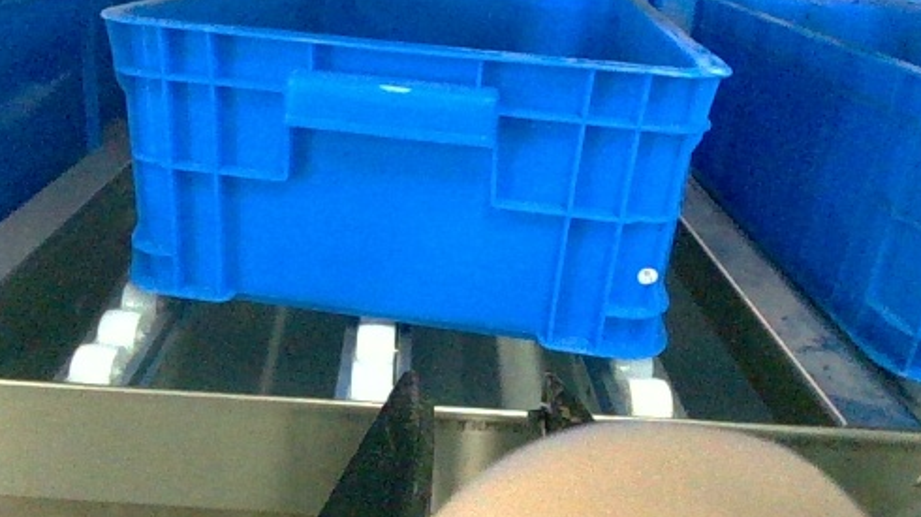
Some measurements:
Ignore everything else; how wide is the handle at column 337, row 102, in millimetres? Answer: around 26 mm
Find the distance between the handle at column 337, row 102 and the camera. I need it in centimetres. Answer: around 36.4 cm
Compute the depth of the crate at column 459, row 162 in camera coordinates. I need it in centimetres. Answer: around 38.5 cm
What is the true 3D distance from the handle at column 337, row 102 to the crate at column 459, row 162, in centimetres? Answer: around 6.9 cm
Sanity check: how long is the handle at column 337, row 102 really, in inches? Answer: around 4.0 in
